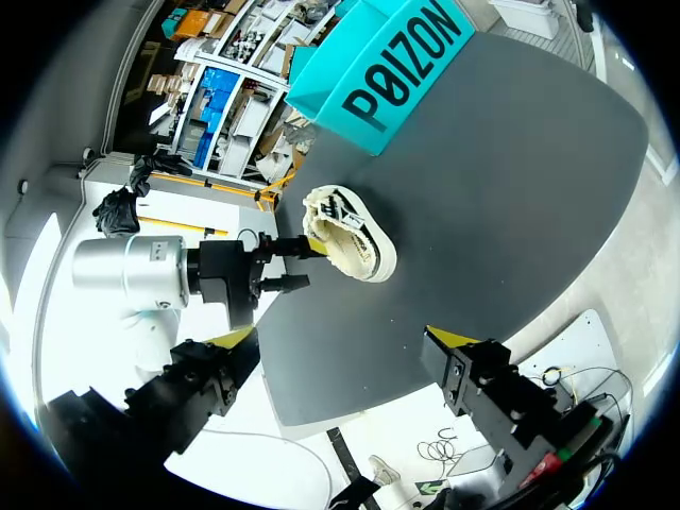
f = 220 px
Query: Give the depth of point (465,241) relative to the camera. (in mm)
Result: 269 millimeters
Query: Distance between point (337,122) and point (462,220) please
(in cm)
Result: 25.3 centimeters
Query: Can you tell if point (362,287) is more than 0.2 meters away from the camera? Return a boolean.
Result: True
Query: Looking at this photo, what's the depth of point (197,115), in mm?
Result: 1779 millimeters
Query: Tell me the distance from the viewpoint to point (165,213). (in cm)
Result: 167.0 centimeters
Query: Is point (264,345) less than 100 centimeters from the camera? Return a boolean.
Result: True
